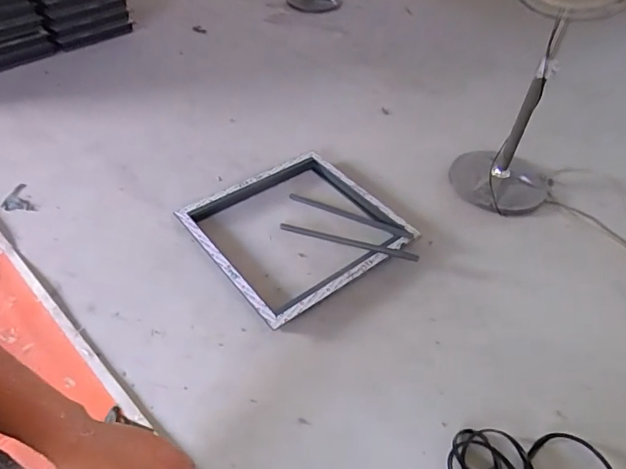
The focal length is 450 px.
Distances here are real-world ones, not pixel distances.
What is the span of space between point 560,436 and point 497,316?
1.314 ft

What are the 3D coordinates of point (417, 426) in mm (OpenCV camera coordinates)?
(308, 567, 1326)

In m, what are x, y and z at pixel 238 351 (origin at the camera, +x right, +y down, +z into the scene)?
(-0.247, 0.388, 1.470)

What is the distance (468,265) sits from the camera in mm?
1746

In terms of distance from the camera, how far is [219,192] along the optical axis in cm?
195.4

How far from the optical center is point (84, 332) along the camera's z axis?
1486 millimetres

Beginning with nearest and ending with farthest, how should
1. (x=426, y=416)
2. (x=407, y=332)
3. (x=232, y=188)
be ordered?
1. (x=426, y=416)
2. (x=407, y=332)
3. (x=232, y=188)

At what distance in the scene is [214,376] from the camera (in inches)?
55.45

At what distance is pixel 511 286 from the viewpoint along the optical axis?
1.646 metres

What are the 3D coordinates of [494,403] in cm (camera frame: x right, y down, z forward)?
(55.0, 51.5, 137.2)

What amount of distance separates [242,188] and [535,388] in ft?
4.434

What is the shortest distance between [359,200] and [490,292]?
651mm

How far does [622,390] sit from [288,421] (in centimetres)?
104.8

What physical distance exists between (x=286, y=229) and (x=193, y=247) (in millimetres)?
385

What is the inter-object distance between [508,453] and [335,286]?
722 millimetres

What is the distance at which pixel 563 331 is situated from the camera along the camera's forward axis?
151.7 centimetres

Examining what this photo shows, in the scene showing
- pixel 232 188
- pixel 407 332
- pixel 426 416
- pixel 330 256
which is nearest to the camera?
pixel 426 416

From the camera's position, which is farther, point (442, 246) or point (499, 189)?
point (499, 189)

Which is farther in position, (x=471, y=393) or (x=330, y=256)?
(x=330, y=256)

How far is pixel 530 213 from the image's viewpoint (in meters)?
1.976

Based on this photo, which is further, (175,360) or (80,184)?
(80,184)

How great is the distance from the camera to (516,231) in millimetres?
1866

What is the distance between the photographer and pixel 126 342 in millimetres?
1480
